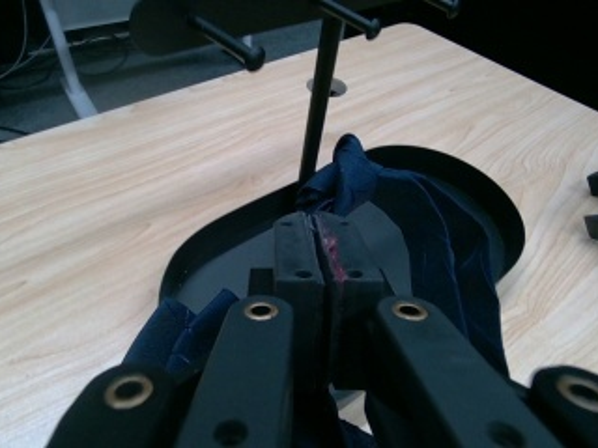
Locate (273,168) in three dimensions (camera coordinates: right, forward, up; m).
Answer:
(-0.025, 0.388, 0.053)

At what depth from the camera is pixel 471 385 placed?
0.181ft

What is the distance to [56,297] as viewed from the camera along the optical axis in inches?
10.78

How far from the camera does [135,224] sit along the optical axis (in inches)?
12.76

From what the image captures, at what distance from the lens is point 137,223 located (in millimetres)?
325

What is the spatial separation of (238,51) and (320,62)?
0.109 meters

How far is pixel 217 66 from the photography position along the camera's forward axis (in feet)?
5.693

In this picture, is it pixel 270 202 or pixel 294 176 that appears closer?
pixel 270 202

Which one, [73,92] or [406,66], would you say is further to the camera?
[73,92]

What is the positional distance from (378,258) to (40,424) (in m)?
0.251

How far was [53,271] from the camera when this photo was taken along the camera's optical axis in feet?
0.940

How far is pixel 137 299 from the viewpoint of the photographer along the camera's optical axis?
281 millimetres

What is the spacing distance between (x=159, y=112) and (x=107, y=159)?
0.286 ft

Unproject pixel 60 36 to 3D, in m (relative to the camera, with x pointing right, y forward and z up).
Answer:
(-0.812, 1.321, 0.641)

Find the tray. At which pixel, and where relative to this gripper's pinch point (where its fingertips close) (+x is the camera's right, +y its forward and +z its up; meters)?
(496, 200), offset (0.165, 0.243, 0.027)

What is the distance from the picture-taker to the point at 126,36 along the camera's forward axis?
5.941 feet

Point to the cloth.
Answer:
(425, 219)

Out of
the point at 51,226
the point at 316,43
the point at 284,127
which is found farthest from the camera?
the point at 316,43

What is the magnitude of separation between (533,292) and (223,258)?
0.240 metres
